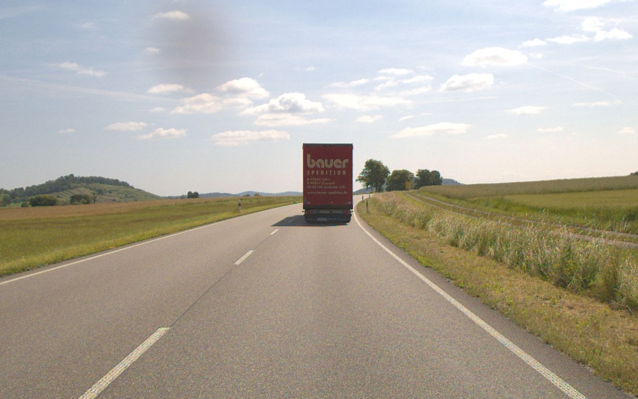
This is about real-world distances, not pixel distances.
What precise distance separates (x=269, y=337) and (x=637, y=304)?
213 inches

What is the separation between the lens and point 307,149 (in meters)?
36.9

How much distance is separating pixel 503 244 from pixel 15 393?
45.9ft

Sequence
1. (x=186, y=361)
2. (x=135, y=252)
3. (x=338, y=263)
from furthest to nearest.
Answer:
(x=135, y=252), (x=338, y=263), (x=186, y=361)

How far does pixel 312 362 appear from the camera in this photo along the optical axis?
6.73 m

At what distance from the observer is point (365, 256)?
18497mm

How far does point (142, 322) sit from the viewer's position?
8862mm

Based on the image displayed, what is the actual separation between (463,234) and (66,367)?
60.4ft

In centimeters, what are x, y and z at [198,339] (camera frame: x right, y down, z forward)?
(-127, 141, 783)

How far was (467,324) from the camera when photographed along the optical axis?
8.95 metres

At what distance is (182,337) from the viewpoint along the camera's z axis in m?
8.08

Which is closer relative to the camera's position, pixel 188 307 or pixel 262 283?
pixel 188 307

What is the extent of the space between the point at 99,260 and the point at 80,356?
36.4ft

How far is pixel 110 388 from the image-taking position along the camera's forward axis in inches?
231

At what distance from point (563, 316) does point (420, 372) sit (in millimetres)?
3679

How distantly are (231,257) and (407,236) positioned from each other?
32.7ft

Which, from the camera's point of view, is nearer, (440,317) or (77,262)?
(440,317)

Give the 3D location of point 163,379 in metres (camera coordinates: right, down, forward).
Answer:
(-1.28, 1.41, 6.14)

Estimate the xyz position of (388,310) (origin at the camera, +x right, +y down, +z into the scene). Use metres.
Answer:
(0.94, 1.42, 9.95)

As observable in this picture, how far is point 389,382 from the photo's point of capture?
20.0 feet

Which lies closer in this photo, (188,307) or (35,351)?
(35,351)

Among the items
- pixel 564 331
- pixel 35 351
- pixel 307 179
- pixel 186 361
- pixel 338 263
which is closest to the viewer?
pixel 186 361

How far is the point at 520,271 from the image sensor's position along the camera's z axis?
1516cm
